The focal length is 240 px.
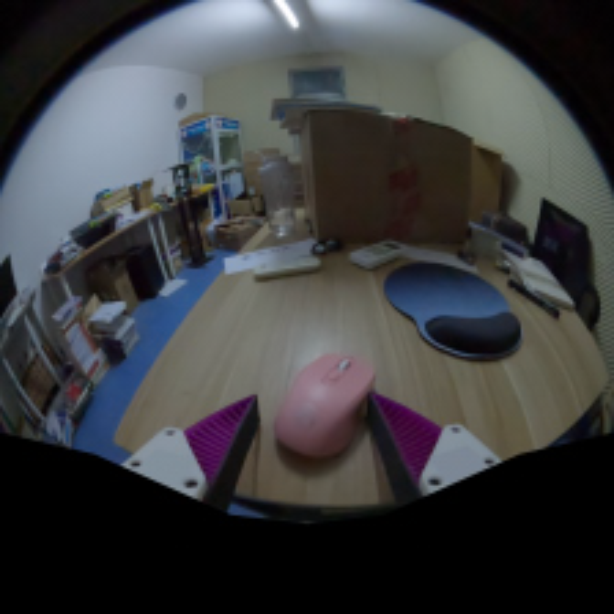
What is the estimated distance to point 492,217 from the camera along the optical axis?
4.419 ft

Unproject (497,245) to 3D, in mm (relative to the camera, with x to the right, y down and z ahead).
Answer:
(479, -154, 444)

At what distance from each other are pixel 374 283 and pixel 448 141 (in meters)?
0.415

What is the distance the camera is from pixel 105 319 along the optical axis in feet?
3.596

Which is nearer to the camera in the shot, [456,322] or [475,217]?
[456,322]

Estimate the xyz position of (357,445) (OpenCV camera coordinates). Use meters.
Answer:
(0.040, 0.111, 0.166)

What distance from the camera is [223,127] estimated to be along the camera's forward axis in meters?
2.522

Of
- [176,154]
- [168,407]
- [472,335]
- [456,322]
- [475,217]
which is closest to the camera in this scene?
[168,407]

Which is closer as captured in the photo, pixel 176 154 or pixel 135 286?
pixel 135 286

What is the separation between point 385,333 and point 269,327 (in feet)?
0.469

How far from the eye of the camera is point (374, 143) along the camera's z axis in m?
0.402

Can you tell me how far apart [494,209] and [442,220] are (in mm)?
1948

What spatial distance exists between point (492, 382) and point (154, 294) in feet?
7.858

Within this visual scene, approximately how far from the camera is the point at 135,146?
1694mm

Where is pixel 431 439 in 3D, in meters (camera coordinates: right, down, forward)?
(0.059, 0.063, 0.088)

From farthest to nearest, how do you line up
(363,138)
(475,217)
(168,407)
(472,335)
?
(475,217) > (363,138) > (472,335) > (168,407)

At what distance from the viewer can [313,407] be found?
6.27 inches

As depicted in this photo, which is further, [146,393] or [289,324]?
[289,324]

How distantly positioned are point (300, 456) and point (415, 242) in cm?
54.0

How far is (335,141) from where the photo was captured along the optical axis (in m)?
0.402

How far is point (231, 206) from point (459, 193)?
10.134ft

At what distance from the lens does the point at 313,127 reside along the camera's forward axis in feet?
1.265

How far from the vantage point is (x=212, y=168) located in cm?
270.1
